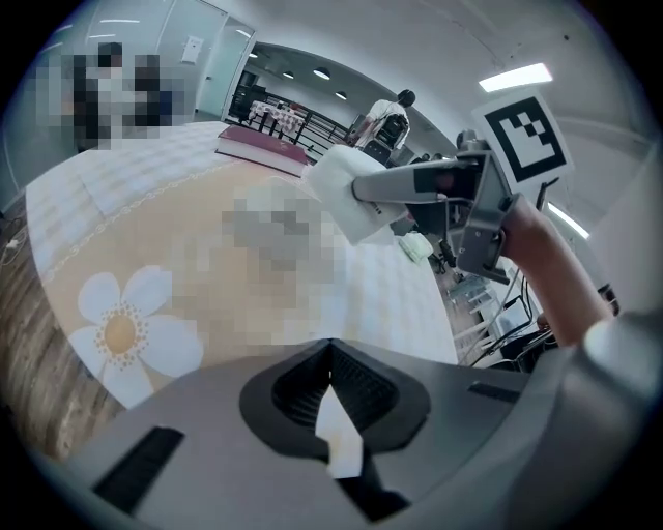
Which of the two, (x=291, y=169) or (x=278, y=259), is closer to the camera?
(x=278, y=259)

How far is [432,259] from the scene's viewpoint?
3.244 m

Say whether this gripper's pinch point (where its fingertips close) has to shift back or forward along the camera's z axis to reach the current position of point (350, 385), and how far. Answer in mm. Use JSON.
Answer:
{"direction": "back", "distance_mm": 29}

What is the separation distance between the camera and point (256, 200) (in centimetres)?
29.1

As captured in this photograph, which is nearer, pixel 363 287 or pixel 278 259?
pixel 278 259

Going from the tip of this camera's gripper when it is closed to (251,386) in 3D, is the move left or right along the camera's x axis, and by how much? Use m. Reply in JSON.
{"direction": "left", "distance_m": 0.042}

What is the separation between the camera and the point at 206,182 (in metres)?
0.244

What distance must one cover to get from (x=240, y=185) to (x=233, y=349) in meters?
0.319

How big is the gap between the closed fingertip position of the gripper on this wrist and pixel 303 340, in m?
0.092

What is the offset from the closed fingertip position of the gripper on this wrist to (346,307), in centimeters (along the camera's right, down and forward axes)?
(1.7, 1.7, 13.7)

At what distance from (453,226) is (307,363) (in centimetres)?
17.1

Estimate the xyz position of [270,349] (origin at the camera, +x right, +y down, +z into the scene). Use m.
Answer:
(-0.066, 0.094, 0.155)

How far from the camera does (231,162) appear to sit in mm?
330

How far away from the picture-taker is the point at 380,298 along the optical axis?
0.307m

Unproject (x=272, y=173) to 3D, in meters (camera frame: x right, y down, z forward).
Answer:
(-0.165, -0.261, 0.395)

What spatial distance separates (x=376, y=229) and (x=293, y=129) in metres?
3.515

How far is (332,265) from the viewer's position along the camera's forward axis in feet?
0.953

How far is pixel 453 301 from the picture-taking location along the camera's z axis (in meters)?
2.586

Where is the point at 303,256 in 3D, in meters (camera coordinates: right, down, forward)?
(-0.048, -0.014, 0.266)

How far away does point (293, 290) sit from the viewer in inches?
8.54

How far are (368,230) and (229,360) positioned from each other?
19.5 centimetres

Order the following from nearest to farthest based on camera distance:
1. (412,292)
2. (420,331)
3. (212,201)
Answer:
(212,201), (420,331), (412,292)

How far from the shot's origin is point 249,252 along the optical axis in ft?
0.702

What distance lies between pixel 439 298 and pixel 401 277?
215mm

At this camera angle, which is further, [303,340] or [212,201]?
[212,201]

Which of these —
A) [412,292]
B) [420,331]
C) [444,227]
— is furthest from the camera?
[412,292]

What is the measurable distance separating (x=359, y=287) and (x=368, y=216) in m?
0.171
